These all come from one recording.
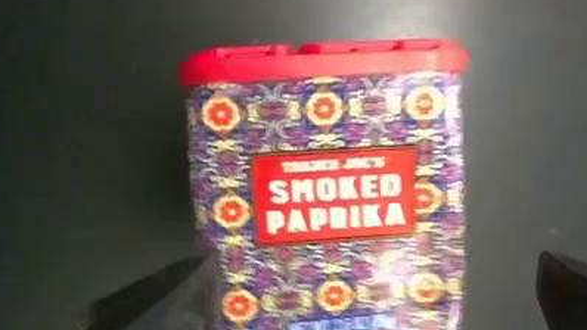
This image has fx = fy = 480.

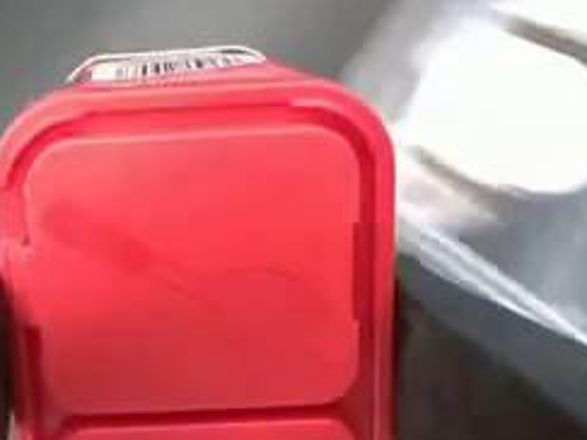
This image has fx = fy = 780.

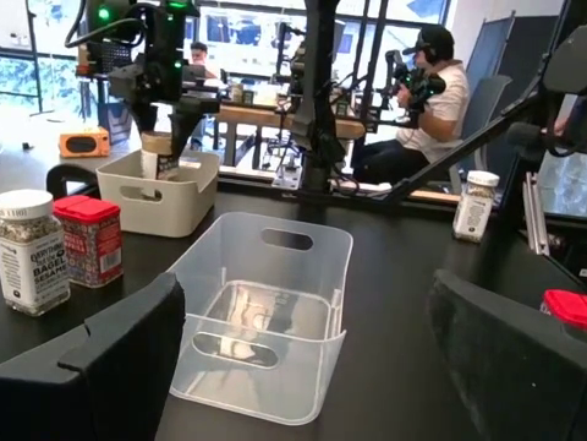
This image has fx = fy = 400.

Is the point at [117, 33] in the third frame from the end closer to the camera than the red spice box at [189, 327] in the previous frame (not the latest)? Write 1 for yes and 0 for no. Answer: 0
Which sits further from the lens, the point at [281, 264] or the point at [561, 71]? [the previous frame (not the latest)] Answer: point at [561, 71]
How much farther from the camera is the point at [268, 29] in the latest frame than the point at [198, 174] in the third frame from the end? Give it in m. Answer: 3.035
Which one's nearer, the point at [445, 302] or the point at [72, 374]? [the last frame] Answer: point at [72, 374]
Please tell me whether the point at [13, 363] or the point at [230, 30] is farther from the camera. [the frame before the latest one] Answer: point at [230, 30]
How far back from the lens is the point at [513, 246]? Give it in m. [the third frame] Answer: 0.710
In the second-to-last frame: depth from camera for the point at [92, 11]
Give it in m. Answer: 0.355
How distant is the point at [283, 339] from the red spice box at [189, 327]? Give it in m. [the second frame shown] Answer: 0.012
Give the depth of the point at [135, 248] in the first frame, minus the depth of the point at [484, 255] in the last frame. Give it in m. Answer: -0.504
